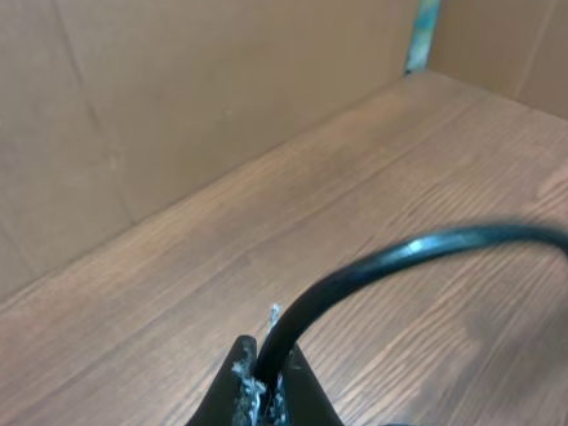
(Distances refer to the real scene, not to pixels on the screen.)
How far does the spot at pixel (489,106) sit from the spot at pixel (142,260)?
0.720 m

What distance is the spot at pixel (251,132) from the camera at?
0.696 m

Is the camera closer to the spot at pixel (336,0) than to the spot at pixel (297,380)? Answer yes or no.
No

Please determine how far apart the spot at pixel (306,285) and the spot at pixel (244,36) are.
0.360 m

